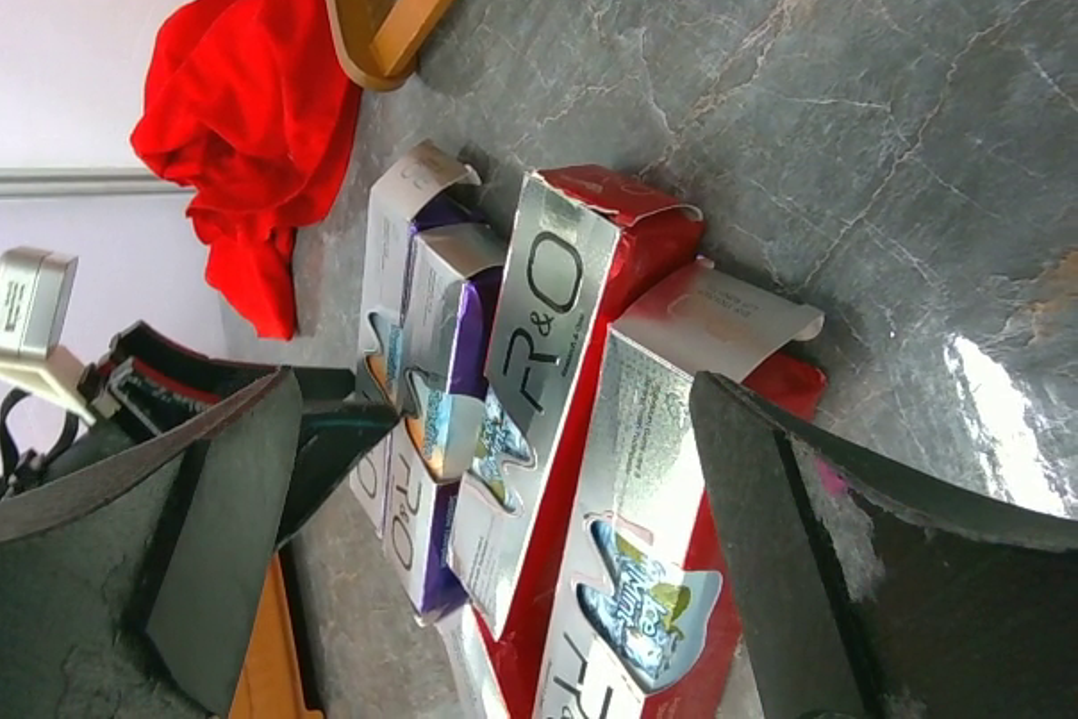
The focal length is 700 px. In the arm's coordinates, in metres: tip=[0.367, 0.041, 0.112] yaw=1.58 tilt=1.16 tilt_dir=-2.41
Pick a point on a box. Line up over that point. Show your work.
Box: pixel (600, 236)
Spot straight below the gripper: (712, 353)
Offset right in the picture: about -0.036 m
Offset up in the picture: about 0.031 m
Picture right, in the arm's axes = (cos(yaw), sin(yaw)) = (cos(1.58), sin(1.58)) = (-0.009, 1.000)
Picture up, in the arm's axes = (-sin(yaw), cos(yaw)) = (-1.000, -0.009)
Move = offset right * picture right + offset up * picture up = -0.036 * (-0.009, 1.000) + 0.031 * (-1.000, -0.009) = (-0.031, -0.036) m
Goal = tip + move = (0.367, 0.041) + (-0.031, -0.036) = (0.336, 0.005) m
Length of the move = sqrt((-0.031)^2 + (-0.036)^2) = 0.048 m
Already lined up (within 0.02 m)? 0.048 >= 0.02, so no
